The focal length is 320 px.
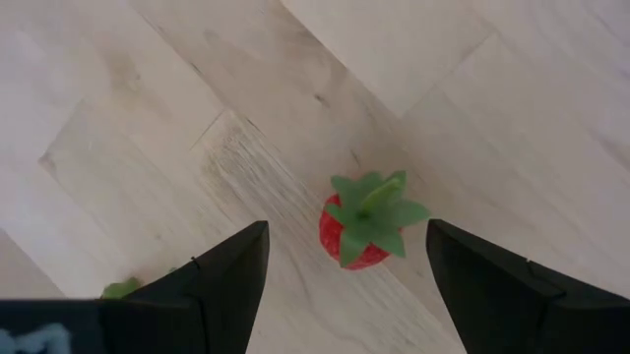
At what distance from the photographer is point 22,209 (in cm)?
17.1

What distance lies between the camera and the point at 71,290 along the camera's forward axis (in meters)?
0.173

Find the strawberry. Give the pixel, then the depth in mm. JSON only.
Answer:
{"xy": [357, 234], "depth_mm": 114}

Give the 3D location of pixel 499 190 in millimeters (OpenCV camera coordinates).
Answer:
(75, 5, 130)

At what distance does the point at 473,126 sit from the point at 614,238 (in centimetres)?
7.1

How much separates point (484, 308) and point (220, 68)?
5.24 inches

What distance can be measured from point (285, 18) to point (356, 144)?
0.200 ft

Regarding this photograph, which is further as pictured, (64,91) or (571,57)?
(64,91)

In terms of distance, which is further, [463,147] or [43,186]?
[43,186]

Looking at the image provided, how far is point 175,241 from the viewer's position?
0.520 ft

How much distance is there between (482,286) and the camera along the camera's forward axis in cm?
7.5

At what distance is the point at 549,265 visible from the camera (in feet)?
0.429

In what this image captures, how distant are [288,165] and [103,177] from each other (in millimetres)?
97

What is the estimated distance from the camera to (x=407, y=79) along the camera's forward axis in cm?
12.9

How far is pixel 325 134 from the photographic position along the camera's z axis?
13.8 cm

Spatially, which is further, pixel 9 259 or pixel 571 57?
pixel 9 259

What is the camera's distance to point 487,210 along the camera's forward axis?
0.432 feet

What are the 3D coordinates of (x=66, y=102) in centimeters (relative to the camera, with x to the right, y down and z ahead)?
(-12.5, -3.8, 15.7)
